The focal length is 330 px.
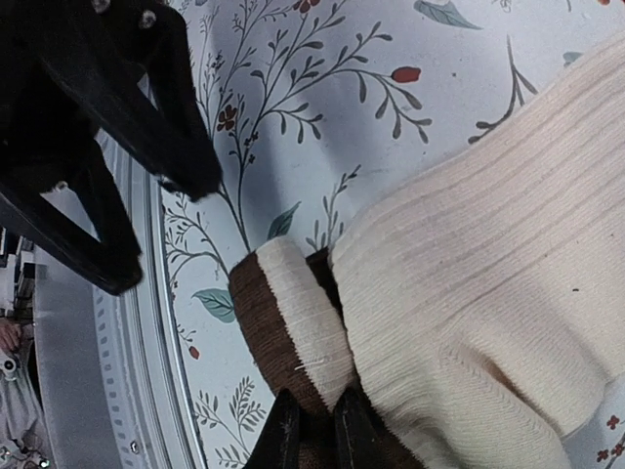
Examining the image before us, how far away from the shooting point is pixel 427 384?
0.073 meters

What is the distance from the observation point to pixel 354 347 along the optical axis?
0.086 meters

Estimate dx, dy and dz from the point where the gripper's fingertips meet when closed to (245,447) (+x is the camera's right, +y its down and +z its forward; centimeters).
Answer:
(-3.2, 4.4, 3.2)

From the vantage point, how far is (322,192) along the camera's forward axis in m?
0.121

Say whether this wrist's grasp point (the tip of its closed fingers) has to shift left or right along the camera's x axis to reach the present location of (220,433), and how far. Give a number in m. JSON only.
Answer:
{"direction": "left", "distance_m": 0.046}

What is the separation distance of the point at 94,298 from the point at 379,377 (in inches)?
10.30

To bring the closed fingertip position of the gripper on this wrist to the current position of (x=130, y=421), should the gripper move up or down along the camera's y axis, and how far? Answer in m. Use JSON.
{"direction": "down", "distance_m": 0.082}

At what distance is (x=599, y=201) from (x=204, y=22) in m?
0.256

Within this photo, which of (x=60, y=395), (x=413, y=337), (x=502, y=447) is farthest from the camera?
(x=60, y=395)

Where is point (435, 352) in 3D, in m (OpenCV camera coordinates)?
(0.029, 0.029, 0.074)

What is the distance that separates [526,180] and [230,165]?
0.412ft

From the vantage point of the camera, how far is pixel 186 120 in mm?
83

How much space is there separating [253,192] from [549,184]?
0.371 ft

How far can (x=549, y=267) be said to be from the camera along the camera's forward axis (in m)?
0.071

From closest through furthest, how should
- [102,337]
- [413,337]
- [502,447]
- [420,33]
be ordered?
[502,447]
[413,337]
[420,33]
[102,337]

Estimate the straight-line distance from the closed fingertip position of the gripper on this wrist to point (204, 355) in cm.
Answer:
7.7

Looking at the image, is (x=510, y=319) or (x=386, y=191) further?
(x=386, y=191)

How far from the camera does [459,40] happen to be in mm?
97

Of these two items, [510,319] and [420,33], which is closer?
[510,319]

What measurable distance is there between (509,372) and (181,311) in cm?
15.3

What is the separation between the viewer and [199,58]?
7.70 inches

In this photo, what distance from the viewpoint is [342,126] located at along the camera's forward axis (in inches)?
4.75

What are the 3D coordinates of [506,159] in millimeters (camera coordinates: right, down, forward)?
(55, -21, 83)

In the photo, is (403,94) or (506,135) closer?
(506,135)

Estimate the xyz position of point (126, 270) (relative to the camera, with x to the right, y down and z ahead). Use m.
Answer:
(-0.059, 0.012, 0.093)

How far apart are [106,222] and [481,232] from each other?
117 millimetres

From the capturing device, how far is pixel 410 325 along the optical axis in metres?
0.079
